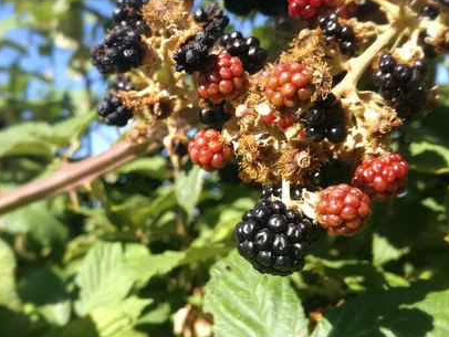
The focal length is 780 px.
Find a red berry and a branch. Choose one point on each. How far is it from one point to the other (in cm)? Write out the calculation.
Red berry: at (382, 176), depth ≈ 18.3 cm
Branch: at (53, 182), depth ≈ 27.0 cm
Difference across the image ≈ 9.0 cm
Depth difference = 27.0 - 18.3 = 8.7 cm
Straight-line distance = √(difference across the image² + depth difference²) = √(9.0² + 8.7²) = 12.5 cm
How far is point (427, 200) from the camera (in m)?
0.25
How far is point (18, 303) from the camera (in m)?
0.31
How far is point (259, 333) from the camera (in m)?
0.22
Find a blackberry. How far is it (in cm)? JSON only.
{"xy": [275, 238], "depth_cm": 18.1}
